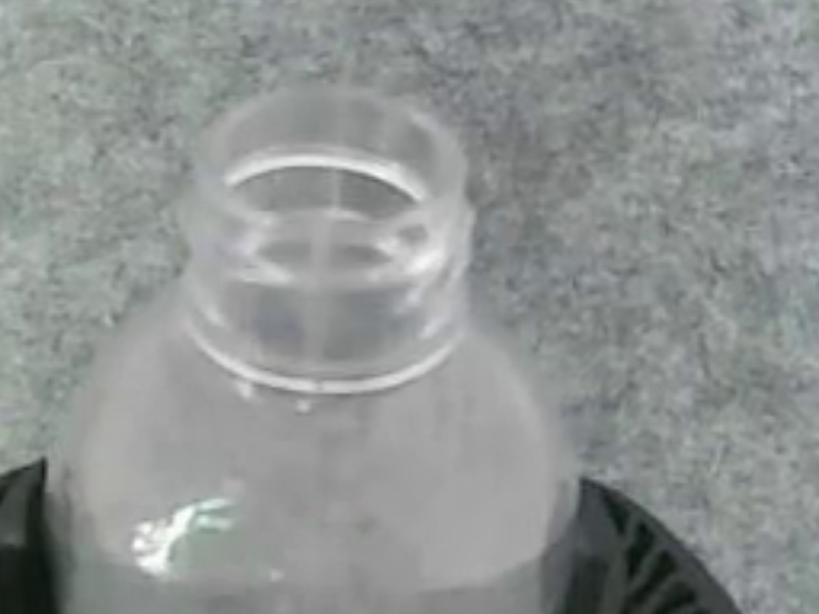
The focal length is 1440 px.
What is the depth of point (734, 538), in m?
0.271
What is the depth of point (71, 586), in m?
0.125
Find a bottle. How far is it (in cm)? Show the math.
Position in the image: (315, 471)
Endpoints: (62, 570), (558, 570)
Size in pixels = 558 - 62 = 496 px
Real size ≈ 4.3 cm
Distance from the camera = focal length * real size / size in pixels = 1440 * 4.3 / 496 = 12.5 cm
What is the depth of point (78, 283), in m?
0.275
